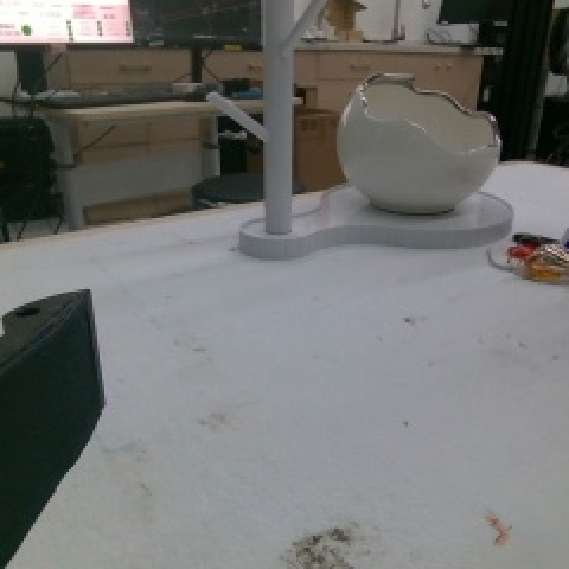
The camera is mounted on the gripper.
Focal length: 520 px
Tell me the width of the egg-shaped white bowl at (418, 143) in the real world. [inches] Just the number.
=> 5
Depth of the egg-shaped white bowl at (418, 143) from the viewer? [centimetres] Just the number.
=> 38
